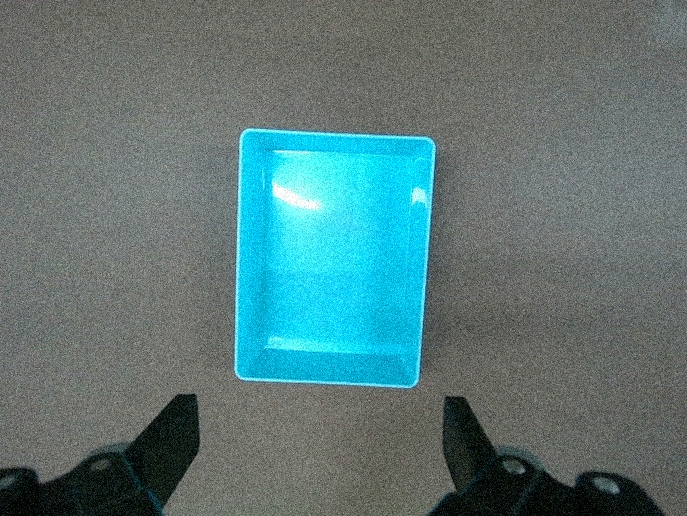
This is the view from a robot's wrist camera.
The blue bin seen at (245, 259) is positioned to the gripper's left.
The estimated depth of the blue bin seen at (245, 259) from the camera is 55 centimeters.
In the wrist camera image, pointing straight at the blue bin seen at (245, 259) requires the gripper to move up.
